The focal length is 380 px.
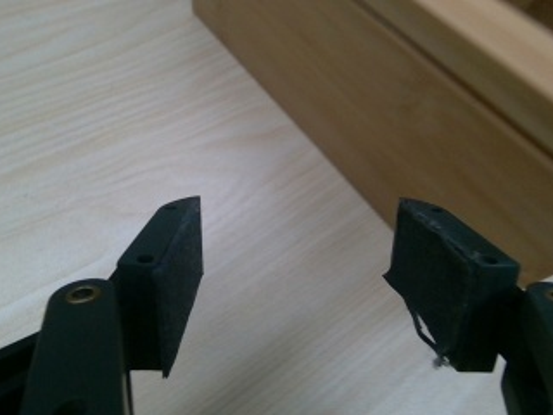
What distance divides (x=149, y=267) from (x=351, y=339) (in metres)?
0.100

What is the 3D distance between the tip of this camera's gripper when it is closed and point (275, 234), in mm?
51

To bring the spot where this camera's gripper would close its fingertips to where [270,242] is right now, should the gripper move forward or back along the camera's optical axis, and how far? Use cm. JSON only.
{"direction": "forward", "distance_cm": 4.8}

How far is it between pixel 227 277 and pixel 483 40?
0.117 metres

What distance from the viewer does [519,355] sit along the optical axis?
0.223 feet

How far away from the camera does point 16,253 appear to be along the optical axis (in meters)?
0.147

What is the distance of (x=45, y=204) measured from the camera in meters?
0.159

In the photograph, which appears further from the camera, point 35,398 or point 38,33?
point 38,33

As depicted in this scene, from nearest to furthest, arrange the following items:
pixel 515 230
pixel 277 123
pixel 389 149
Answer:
pixel 515 230
pixel 389 149
pixel 277 123

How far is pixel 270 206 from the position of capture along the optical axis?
0.170 metres

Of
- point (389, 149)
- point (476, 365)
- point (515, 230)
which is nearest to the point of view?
point (476, 365)

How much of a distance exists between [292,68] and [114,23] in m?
0.125

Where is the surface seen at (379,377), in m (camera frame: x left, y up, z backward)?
(-0.038, -0.063, -0.139)

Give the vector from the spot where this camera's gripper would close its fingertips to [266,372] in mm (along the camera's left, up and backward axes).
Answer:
(10, -52, -22)

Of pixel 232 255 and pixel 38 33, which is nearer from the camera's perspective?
pixel 232 255

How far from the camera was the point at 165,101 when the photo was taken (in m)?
0.196

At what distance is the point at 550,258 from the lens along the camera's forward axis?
0.113 meters

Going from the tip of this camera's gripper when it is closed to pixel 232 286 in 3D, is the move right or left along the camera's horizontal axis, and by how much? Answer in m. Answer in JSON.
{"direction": "left", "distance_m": 0.025}

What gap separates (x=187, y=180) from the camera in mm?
173

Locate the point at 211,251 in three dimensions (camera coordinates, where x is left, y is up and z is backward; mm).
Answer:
(27, -18, -156)

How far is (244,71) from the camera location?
0.214 m

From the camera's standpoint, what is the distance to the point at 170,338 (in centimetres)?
7.5

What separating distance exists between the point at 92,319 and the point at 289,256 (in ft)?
0.343

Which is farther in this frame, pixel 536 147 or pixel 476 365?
pixel 536 147

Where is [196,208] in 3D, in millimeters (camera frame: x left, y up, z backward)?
(21, 0, -96)

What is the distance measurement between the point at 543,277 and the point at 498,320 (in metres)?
0.060
